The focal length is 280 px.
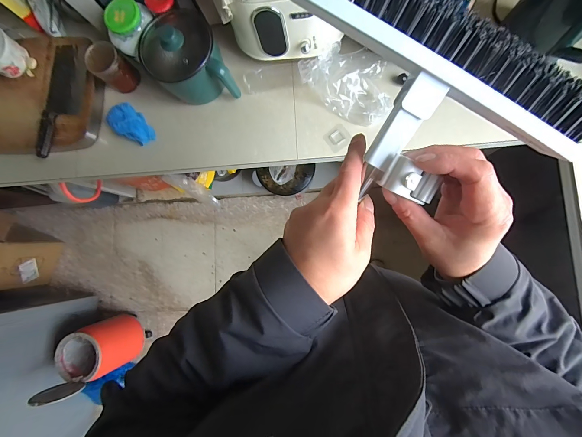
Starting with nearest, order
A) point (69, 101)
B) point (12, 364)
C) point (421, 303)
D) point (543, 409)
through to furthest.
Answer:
point (543, 409) → point (421, 303) → point (69, 101) → point (12, 364)

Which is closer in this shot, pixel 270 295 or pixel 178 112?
pixel 270 295

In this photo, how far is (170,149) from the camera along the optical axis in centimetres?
71.7

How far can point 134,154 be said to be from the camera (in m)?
0.717

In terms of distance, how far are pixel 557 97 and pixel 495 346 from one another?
199 mm

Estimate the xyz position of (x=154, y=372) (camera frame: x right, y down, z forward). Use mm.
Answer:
(-127, 144, 259)

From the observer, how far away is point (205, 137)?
71.6cm

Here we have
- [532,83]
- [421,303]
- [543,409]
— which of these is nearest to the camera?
[543,409]

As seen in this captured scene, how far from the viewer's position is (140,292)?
1430 mm

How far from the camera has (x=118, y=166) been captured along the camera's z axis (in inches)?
28.59

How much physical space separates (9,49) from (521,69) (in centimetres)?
106.1

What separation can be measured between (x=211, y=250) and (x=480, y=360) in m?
1.322

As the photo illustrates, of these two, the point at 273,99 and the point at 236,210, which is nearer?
the point at 273,99

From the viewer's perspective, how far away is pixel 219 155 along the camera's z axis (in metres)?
0.709

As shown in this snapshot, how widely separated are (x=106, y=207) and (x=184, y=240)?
46.5 cm

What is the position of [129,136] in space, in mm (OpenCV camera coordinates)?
(-408, -207, 700)

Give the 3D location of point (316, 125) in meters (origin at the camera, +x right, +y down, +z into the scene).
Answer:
(0.062, -0.222, 0.667)

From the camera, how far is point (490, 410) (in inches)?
7.18

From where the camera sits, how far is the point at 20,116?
727 mm

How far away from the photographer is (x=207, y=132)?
0.716 meters

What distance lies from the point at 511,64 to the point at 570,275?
2.137ft

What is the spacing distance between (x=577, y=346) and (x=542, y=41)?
0.658 m

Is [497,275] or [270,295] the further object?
[497,275]
